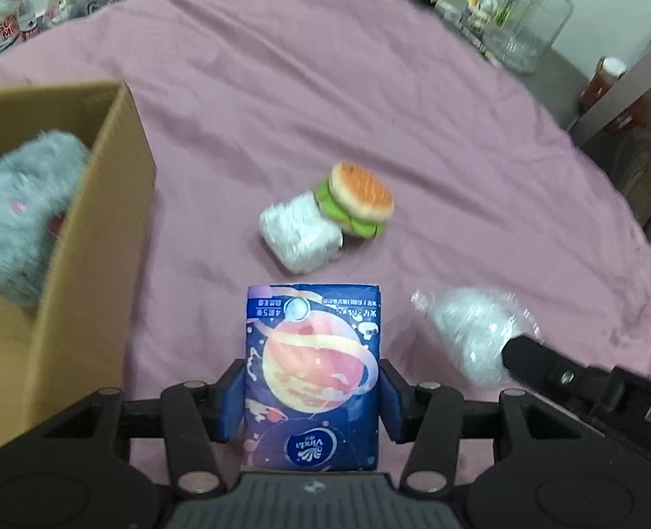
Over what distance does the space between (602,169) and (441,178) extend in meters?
0.75

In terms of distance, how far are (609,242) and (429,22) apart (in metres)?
0.37

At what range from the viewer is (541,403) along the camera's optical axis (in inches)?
3.30

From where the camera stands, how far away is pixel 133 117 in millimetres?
179

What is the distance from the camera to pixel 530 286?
28.8 cm

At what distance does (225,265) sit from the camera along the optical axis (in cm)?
22.9

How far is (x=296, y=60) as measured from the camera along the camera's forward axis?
1.119 feet

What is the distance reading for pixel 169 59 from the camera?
1.008 ft

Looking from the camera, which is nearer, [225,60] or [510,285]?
[510,285]

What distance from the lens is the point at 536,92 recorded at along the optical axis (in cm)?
54.1

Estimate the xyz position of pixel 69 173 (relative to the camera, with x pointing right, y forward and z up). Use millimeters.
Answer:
(-114, 143, 42)

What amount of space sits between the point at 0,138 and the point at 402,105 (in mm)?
342

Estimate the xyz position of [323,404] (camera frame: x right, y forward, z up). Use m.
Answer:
(0.000, 0.124, -0.046)

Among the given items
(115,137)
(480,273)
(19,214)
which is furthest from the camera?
(480,273)

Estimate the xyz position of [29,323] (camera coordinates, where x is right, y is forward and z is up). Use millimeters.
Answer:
(-175, 180, -34)

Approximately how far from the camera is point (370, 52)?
381 mm

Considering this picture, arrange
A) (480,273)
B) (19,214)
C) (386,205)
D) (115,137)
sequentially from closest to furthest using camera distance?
(19,214) → (115,137) → (386,205) → (480,273)

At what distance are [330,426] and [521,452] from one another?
7.2 centimetres

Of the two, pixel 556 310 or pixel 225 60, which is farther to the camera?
pixel 225 60

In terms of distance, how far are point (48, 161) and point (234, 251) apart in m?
0.12

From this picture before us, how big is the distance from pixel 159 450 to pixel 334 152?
237mm

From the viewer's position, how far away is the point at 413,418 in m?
0.10
